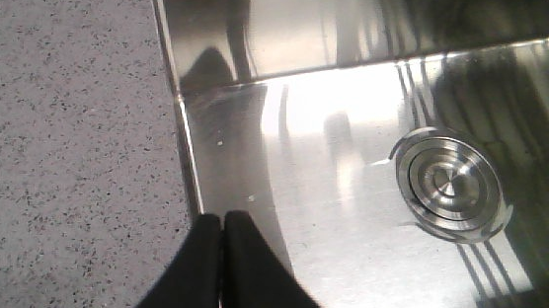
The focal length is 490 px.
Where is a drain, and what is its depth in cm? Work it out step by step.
Position in the image: (451, 189)
Endpoints: (421, 128), (478, 241)
Apparent size = sqrt((478 - 421)^2 + (241 - 128)^2) = 127 px
Physical size: about 13.6 cm
Distance = focal length * physical size / apparent size = 490 * 13.6 / 127 = 52.5 cm
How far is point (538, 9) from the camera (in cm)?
57.6
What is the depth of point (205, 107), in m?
0.571
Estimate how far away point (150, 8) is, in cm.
37.8
